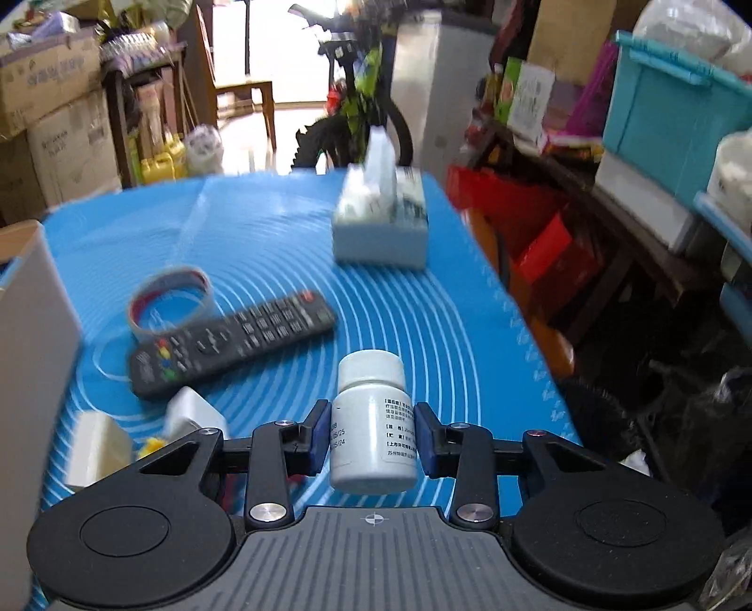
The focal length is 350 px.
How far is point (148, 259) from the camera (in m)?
0.324
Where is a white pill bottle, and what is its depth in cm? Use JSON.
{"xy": [374, 455], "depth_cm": 11.1}
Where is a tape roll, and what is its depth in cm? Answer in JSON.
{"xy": [158, 285], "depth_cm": 28.2}
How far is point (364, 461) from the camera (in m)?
0.110
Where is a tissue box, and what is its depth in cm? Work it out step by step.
Position in the image: (395, 238)
Edges: (334, 214), (427, 219)
Apparent size = sqrt((427 - 334)^2 + (219 - 214)^2) = 93 px
Physical size ≈ 8.6 cm
Depth = focal length * physical size / apparent size = 350 * 8.6 / 93 = 32.4 cm
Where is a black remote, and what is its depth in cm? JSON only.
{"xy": [176, 359], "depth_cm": 21.8}
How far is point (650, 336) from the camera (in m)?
0.547
